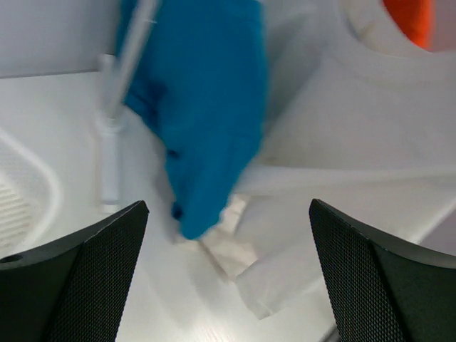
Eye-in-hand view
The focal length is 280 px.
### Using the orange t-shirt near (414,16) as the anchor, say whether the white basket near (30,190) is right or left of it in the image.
Left.

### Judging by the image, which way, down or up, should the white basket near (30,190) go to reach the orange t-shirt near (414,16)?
Up.

